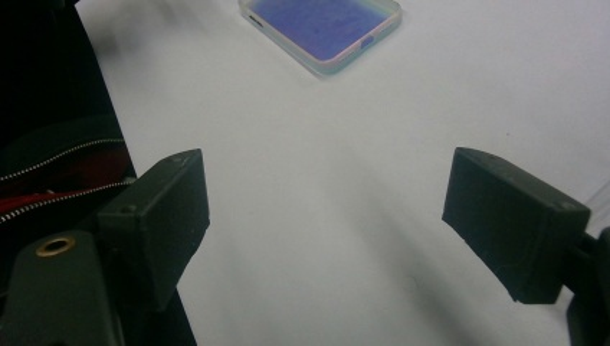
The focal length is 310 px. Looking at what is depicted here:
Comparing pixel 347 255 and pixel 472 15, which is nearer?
pixel 347 255

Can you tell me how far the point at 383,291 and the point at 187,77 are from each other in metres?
0.23

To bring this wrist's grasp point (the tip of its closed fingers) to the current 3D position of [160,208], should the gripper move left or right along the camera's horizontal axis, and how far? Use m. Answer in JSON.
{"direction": "left", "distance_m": 0.042}

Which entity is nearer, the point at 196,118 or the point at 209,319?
the point at 209,319

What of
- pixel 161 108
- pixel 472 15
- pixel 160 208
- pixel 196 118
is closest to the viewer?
pixel 160 208

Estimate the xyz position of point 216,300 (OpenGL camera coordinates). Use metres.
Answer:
(-0.046, -0.067, -0.163)

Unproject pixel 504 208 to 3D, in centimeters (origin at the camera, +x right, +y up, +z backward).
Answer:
(5.0, -0.9, -7.8)

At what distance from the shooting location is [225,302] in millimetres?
161

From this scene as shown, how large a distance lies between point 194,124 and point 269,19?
0.384ft

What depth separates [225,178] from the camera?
20.2 cm

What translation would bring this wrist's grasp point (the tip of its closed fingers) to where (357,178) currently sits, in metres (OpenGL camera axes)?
(0.020, 0.004, -0.059)

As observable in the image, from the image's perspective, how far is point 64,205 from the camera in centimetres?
21.8

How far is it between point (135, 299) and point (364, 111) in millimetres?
157

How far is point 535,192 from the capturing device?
0.233 ft

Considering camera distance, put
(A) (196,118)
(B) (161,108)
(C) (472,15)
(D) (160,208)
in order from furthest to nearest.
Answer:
(B) (161,108) → (A) (196,118) → (C) (472,15) → (D) (160,208)

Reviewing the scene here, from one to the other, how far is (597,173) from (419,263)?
0.280 feet

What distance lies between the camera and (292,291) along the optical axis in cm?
15.2

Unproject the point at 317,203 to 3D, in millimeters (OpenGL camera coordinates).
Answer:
(7, -17, -171)

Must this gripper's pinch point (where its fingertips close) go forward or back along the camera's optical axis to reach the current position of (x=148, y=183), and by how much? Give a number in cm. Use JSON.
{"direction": "back", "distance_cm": 3.5}

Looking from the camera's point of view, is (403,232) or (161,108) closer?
(403,232)

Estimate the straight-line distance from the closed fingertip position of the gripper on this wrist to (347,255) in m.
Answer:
0.05

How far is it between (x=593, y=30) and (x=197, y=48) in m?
0.28

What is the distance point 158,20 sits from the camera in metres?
0.34

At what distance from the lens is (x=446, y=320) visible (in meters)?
0.13

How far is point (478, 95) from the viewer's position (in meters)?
0.17

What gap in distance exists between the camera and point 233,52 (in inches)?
10.48

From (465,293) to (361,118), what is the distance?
0.11m
